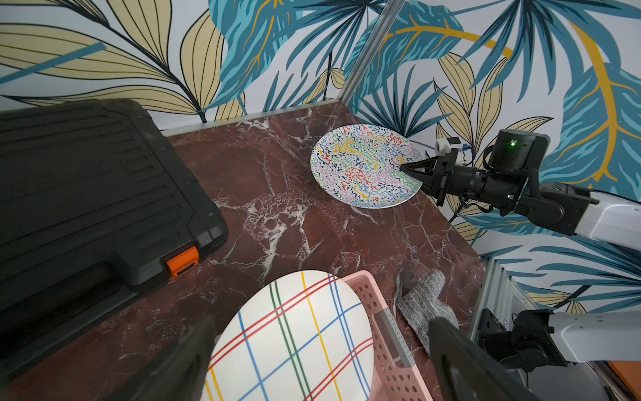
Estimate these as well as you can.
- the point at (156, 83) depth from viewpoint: 393 mm.
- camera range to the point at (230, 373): 249 mm.
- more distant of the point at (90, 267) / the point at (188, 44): The point at (188, 44).
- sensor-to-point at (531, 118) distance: 552 mm.
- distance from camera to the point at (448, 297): 556 mm.
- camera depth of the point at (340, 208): 549 mm.
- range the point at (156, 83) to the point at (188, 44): 85 mm.
